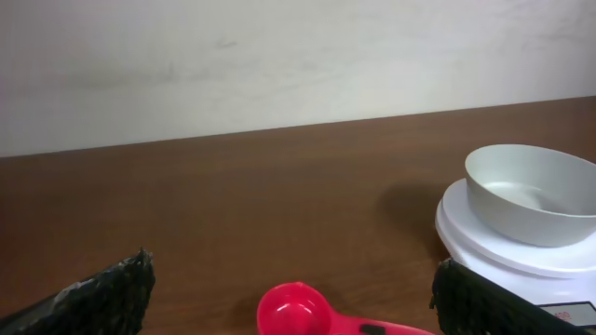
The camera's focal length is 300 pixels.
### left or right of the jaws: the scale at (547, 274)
right

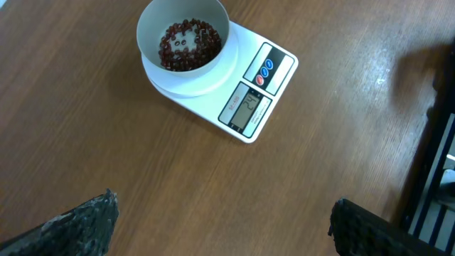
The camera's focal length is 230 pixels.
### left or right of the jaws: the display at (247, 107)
right

